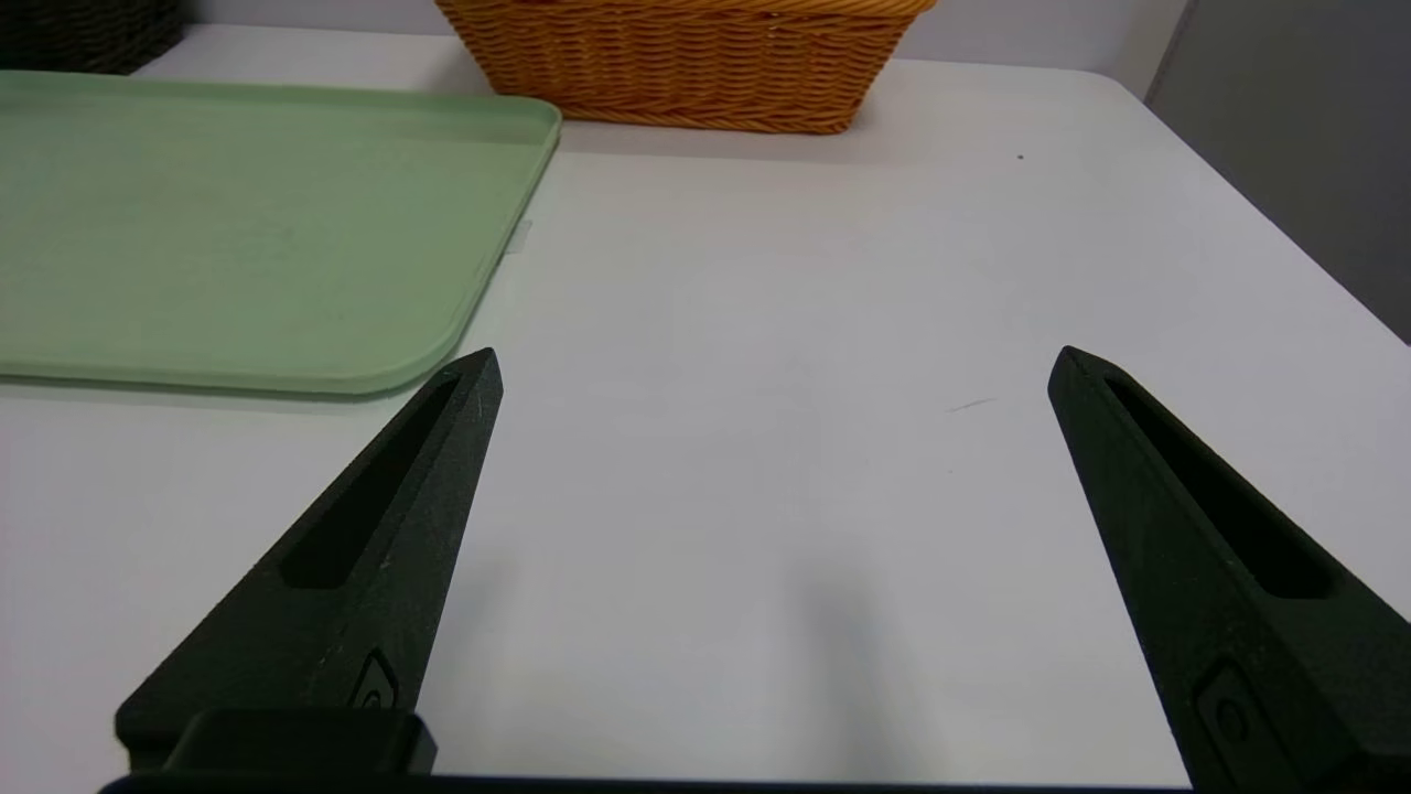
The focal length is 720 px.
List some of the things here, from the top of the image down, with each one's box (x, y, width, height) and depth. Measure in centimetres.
1. brown wicker basket: [437, 0, 498, 133]; 40.4 cm
2. green tray: [0, 72, 560, 322]; 32.8 cm

